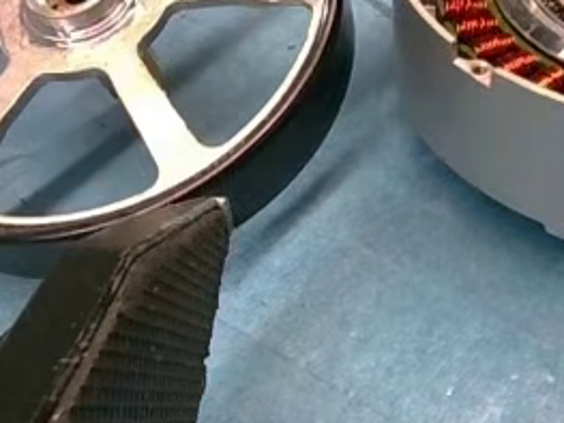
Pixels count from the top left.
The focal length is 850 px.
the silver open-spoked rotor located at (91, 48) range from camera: 13.9 centimetres
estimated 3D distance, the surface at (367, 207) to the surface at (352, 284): 1.6 centimetres
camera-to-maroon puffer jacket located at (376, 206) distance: not in this picture
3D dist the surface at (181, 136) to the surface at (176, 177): 0.7 centimetres
